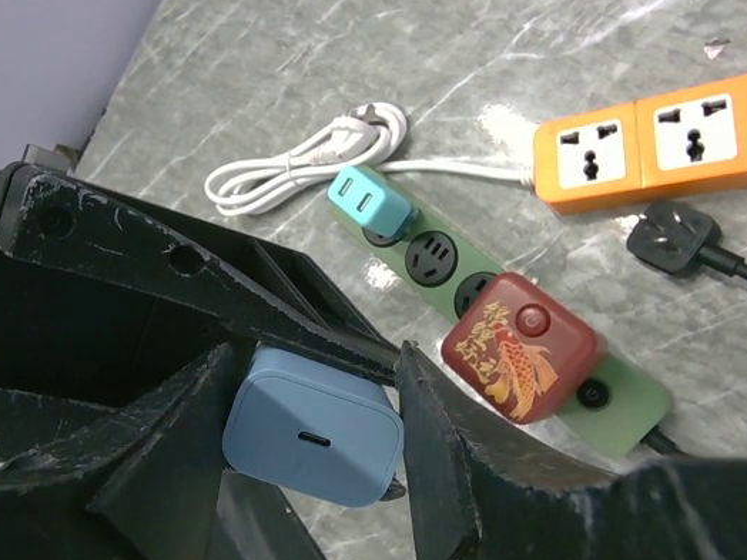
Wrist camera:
**Question:** Horizontal centring check: should the red plug located at (518, 348) move left or right, with the camera held still?
**Answer:** Left.

**Question:** Move the long green power strip located at (613, 428), not the camera: which way, horizontally, gets it centred in the image?
**Answer:** Left.

**Question:** The long green power strip located at (613, 428) doesn't move. Which direction in the frame, up or down, does the small pale-blue plastic charger cube located at (359, 191) have to travel to reach it?
**Answer:** Down.

**Question:** which way does the long green power strip located at (613, 428) need to move to get to the small pale-blue plastic charger cube located at (359, 191)? left or right?
**Answer:** Left.

**Question:** Which direction, right or left, gets the orange power strip located at (702, 138) over to the small pale-blue plastic charger cube located at (359, 191)?
**Answer:** Left.

